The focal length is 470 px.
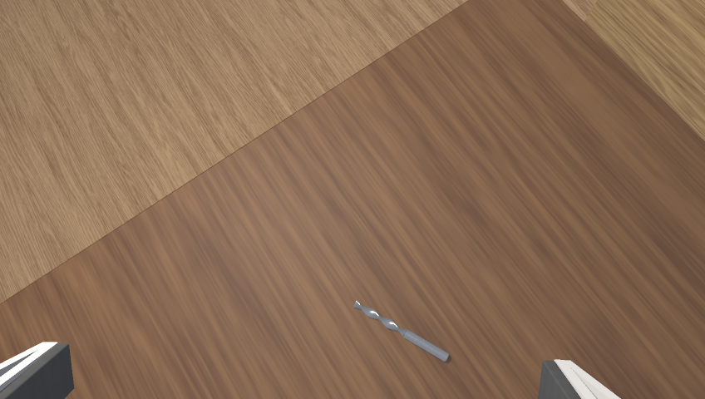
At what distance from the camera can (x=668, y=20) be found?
609 mm

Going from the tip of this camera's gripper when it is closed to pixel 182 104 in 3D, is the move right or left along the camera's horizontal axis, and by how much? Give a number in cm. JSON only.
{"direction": "left", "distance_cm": 43.3}

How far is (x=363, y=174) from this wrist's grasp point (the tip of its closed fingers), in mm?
313

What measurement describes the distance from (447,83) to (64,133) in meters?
1.17

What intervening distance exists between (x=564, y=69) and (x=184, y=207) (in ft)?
1.15

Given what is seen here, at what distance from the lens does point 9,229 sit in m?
1.18

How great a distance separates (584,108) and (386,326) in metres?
0.25

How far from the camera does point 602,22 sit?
27.80 inches

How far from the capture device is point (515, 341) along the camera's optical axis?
0.36m

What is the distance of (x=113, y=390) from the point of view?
14.69 inches

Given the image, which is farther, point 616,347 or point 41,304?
point 41,304

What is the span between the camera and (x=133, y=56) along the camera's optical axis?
50.56 inches

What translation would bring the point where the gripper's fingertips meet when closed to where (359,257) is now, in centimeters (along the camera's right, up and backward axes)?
(1.6, -1.1, -28.8)

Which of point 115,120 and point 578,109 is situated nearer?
point 578,109

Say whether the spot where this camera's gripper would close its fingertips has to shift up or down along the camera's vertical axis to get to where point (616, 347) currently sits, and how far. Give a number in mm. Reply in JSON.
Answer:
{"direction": "down", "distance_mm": 74}

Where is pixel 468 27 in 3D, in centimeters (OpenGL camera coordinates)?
(10.6, 15.7, -43.3)

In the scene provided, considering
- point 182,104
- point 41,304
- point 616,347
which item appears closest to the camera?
point 616,347

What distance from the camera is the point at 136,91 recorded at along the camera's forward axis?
1253mm

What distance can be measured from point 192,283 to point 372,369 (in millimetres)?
162

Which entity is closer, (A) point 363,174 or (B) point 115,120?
(A) point 363,174

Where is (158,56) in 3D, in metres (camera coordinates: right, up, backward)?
(-0.524, 0.385, -1.277)

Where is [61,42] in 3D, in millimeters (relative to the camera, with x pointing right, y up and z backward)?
(-809, 436, -1317)

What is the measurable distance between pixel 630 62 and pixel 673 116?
0.37 m

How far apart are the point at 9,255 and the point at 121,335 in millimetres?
1012

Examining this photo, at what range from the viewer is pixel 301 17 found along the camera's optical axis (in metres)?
1.27

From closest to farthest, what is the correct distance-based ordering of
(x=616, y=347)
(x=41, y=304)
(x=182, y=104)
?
(x=616, y=347) → (x=41, y=304) → (x=182, y=104)

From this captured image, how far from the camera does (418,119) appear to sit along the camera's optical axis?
16.26 inches
